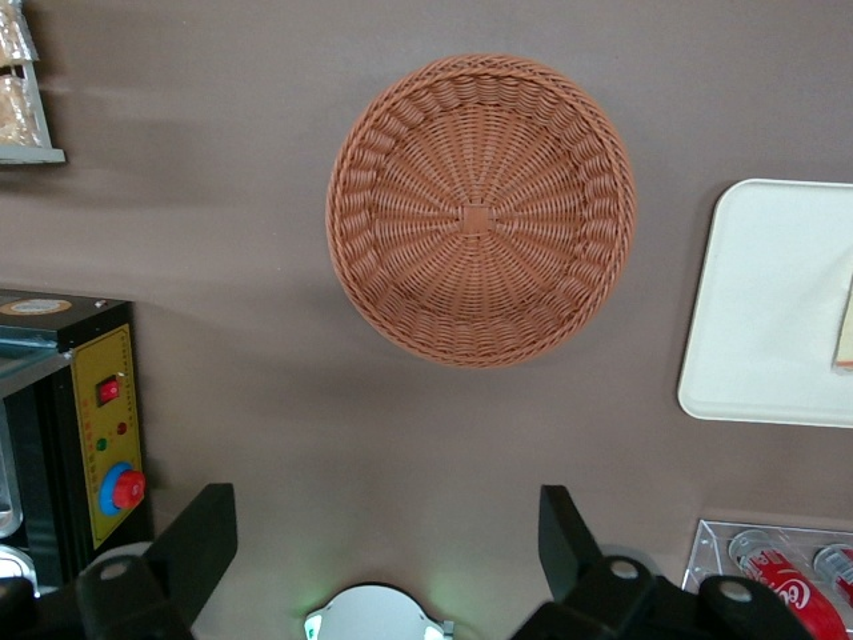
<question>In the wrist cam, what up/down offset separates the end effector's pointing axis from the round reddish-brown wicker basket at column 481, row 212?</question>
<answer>Up by 107 mm.</answer>
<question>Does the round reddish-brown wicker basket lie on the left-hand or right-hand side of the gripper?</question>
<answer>Right.</answer>
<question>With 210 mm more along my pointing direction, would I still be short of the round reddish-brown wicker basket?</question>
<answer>Yep.</answer>
